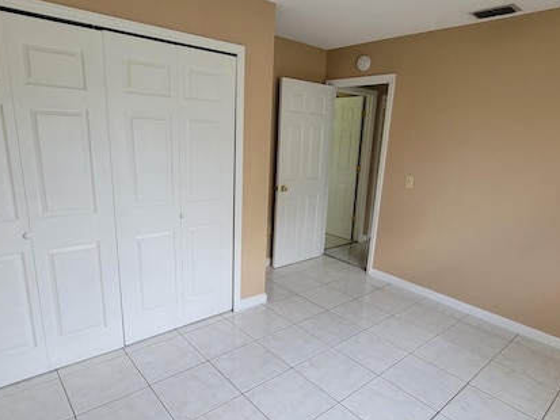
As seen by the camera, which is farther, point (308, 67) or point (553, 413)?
point (308, 67)

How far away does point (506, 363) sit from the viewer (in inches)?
93.3

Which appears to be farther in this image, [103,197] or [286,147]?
[286,147]

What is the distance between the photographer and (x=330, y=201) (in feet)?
16.8

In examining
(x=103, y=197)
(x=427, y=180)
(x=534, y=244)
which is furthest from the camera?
(x=427, y=180)

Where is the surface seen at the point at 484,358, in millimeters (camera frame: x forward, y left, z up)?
(2418, -1429, -1046)

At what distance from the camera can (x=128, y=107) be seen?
2.08 metres

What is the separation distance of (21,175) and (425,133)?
10.1ft

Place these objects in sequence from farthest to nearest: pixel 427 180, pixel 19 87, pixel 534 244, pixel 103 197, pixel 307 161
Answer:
pixel 307 161 → pixel 427 180 → pixel 534 244 → pixel 103 197 → pixel 19 87

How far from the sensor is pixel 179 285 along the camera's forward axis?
2.52m

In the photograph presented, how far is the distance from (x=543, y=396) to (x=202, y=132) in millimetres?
2700

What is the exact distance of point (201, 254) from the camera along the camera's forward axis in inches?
102

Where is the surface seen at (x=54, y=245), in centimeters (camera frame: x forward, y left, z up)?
(193, 127, -21)

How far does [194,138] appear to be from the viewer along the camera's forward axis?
7.81 feet

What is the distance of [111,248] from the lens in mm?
2141

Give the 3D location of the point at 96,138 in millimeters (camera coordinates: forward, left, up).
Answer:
(1989, 1042, 397)

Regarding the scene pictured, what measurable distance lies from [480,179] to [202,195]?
2254 millimetres

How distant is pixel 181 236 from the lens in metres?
2.45

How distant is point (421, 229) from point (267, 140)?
1.73m

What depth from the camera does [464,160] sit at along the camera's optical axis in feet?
9.90

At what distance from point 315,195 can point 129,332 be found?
2.47 meters

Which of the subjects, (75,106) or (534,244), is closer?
(75,106)

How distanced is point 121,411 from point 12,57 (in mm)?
1855
